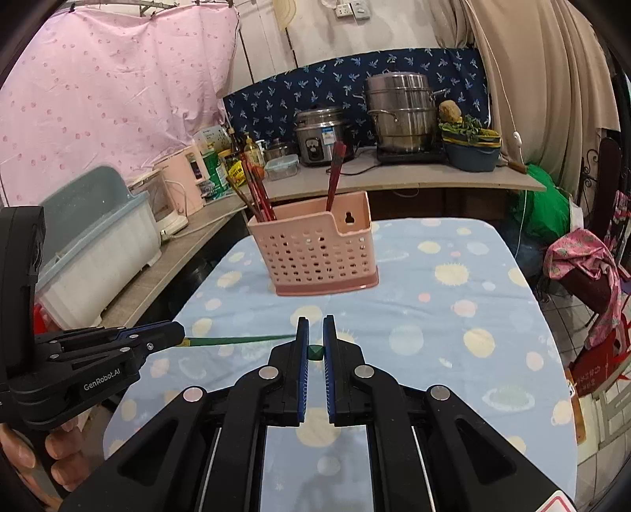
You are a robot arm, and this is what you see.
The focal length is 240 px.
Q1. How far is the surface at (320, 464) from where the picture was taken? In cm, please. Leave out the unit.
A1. 19.6

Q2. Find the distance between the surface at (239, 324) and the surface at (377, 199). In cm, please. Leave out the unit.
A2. 64.5

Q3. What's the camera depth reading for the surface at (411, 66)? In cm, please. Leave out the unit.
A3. 83.3

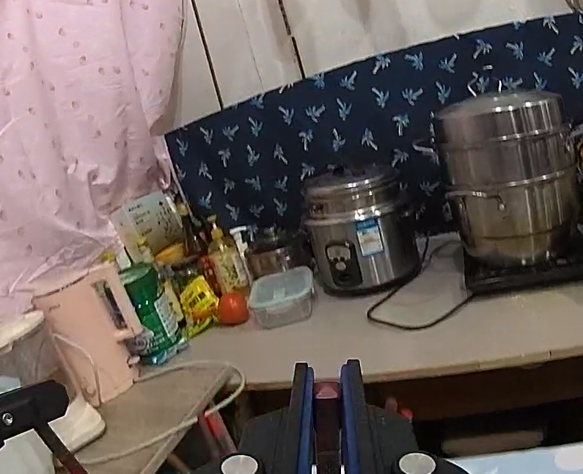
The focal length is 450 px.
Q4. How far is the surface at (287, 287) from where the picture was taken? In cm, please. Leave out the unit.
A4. 101.5

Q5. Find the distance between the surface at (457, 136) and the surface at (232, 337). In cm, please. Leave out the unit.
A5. 64.3

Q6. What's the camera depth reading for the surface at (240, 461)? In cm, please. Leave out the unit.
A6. 7.8

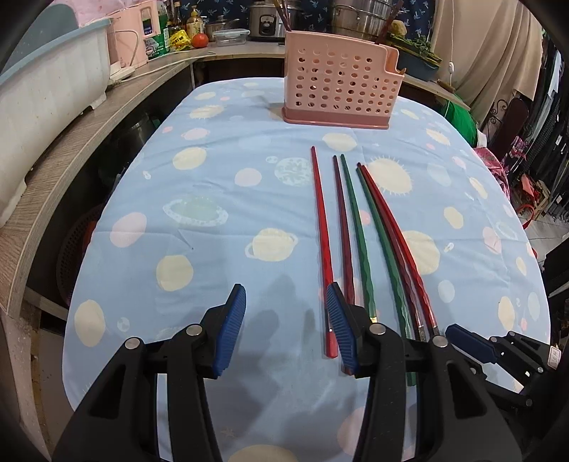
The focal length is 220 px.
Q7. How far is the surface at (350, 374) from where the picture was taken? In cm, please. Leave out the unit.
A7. 13.1

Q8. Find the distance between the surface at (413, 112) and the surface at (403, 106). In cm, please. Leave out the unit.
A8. 3.1

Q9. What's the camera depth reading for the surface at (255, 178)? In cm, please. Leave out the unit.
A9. 23.3

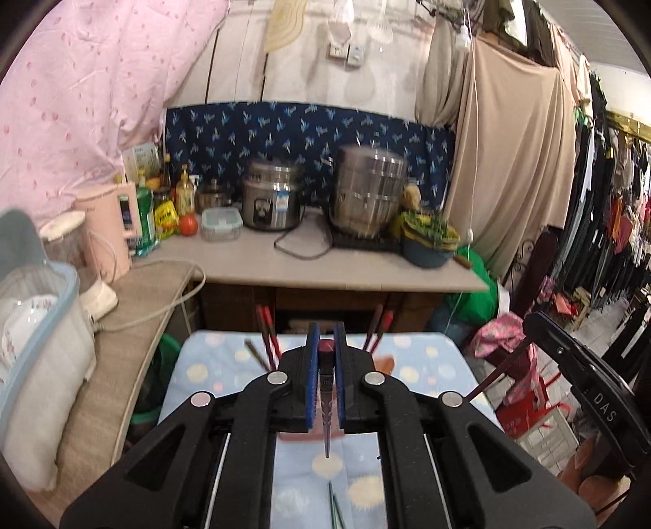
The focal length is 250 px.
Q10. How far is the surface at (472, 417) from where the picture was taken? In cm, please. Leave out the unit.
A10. 5.4

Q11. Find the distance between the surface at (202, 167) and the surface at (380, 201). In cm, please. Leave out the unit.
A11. 86.5

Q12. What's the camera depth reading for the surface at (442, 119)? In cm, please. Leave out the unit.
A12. 103.5

